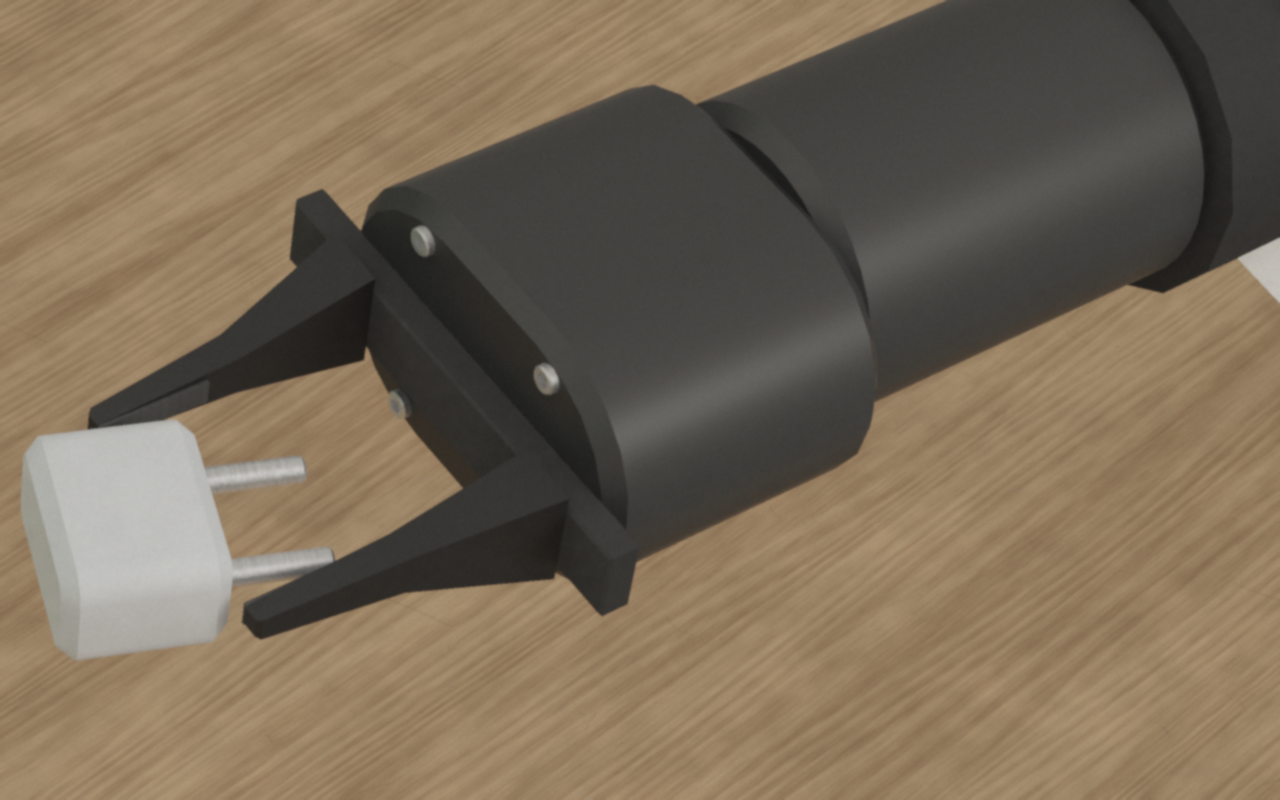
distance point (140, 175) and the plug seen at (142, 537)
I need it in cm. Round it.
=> Roughly 200 centimetres
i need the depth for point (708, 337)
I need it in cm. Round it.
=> Roughly 71 centimetres
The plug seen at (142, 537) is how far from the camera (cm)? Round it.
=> Roughly 69 centimetres
